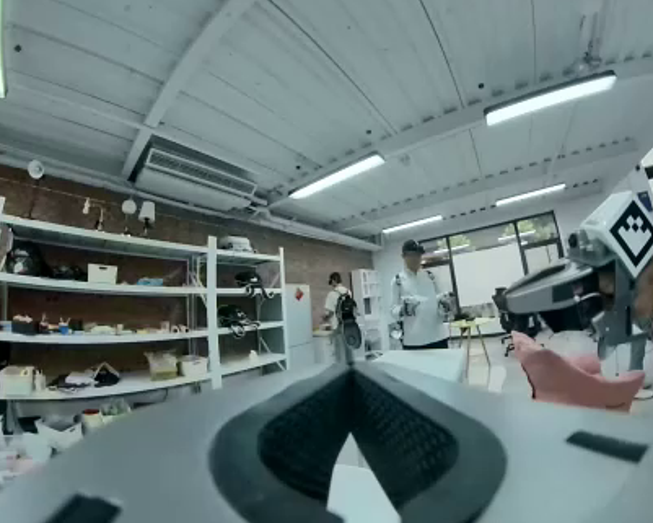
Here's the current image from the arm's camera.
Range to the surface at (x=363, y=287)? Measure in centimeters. 526.5
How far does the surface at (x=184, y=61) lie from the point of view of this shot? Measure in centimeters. 113.0
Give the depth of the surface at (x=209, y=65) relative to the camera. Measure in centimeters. 132.8
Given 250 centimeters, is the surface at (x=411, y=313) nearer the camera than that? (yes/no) yes
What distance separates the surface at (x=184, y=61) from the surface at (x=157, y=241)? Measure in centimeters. 149.2
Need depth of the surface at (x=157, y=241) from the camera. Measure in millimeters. 1990
